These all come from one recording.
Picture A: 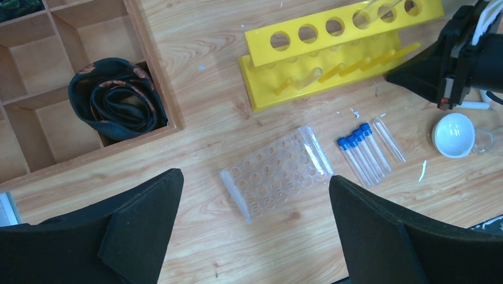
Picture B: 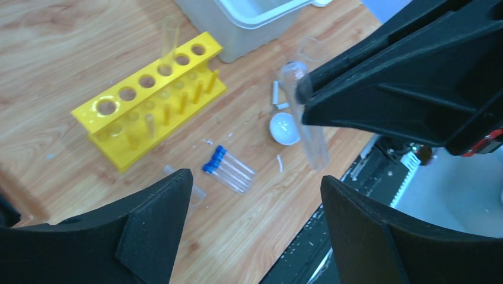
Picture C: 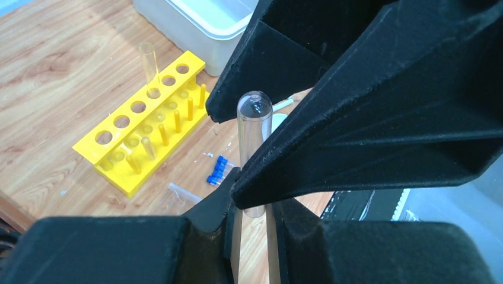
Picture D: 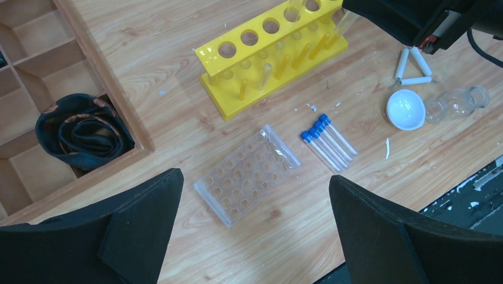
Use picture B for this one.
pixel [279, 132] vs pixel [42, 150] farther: Pixel [279, 132].
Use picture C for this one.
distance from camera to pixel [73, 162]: 16.1 inches.
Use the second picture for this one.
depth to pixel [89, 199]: 14.4 inches.
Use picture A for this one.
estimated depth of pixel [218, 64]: 14.0 inches.
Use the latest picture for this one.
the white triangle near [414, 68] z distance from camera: 17.0 inches.
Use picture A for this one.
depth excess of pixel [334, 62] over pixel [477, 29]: 4.3 inches.
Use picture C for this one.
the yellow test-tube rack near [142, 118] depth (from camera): 14.4 inches.
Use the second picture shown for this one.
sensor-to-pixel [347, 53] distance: 4.6 inches.
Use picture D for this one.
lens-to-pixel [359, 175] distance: 15.7 inches.
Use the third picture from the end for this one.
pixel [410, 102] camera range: 4.9 inches.
